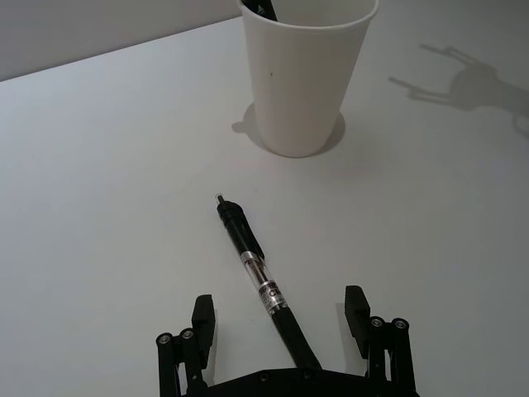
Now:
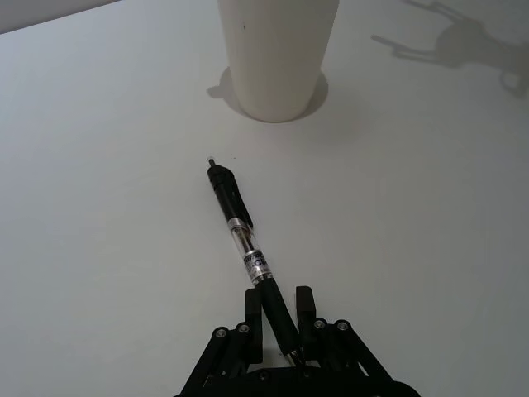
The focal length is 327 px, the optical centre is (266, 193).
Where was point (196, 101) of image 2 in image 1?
[221, 135]
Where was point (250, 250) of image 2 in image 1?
[265, 281]
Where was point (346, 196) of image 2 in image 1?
[362, 231]
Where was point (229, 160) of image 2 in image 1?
[250, 193]
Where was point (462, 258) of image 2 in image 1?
[476, 298]
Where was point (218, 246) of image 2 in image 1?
[237, 275]
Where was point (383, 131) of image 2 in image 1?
[399, 170]
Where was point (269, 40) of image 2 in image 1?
[293, 85]
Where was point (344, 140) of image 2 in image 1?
[360, 177]
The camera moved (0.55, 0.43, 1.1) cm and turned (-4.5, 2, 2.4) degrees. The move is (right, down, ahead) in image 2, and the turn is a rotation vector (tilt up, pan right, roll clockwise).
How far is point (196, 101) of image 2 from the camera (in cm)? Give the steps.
Match in image 1: (221, 135)
Lens distortion: small
Corrected for the turn = (221, 135) rotated by (4.5, -2, -2.4) degrees = (205, 110)
Disparity in x = 205 - 196 = 9 px, too small to triangulate
Depth by eye ≈ 25.7 cm
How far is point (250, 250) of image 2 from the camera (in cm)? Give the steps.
Match in image 1: (265, 281)
Lens distortion: small
Corrected for the turn = (265, 281) rotated by (4.5, -2, -2.4) degrees = (257, 254)
Disparity in x = 257 - 250 = 7 px, too small to triangulate
Depth by eye ≈ 19.0 cm
